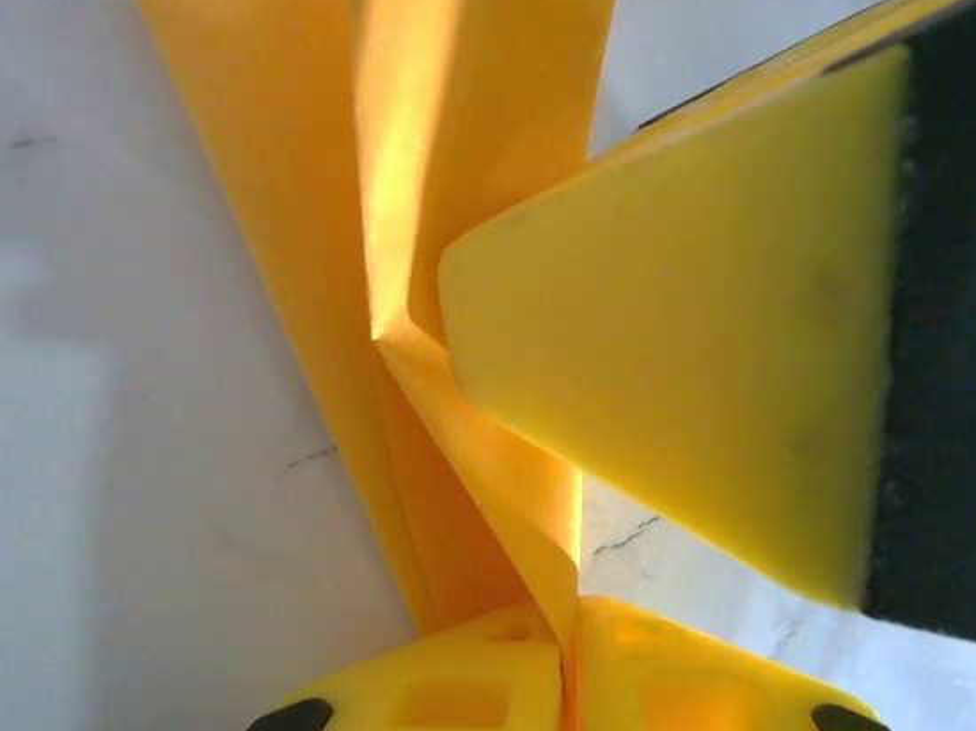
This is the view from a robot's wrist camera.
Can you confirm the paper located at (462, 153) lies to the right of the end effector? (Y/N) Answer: N
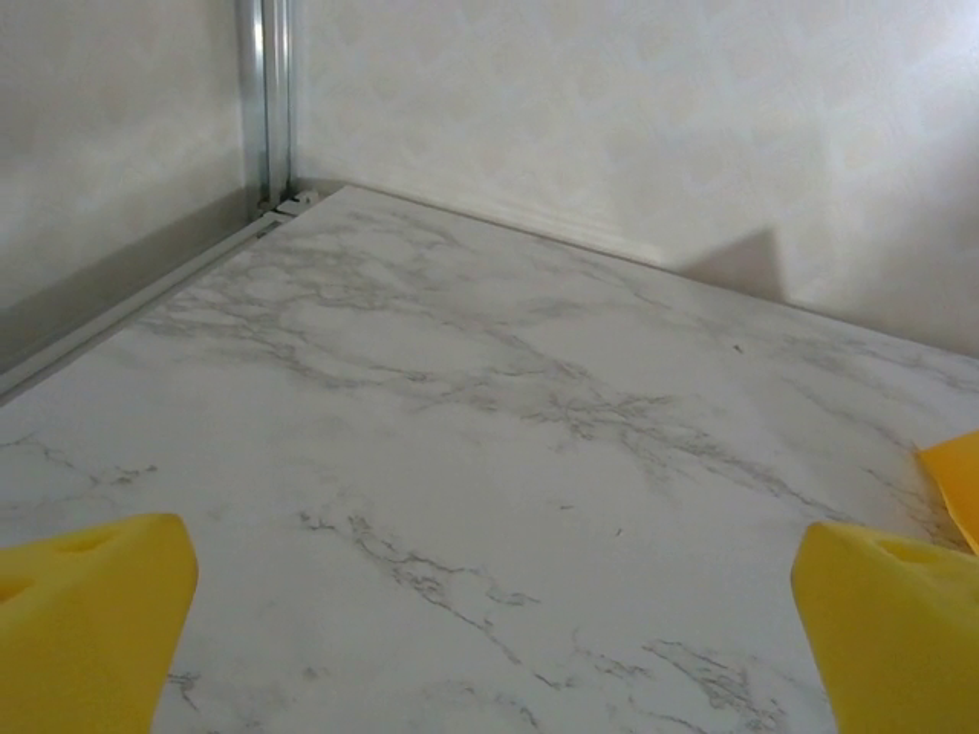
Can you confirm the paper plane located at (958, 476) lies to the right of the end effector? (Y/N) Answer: Y
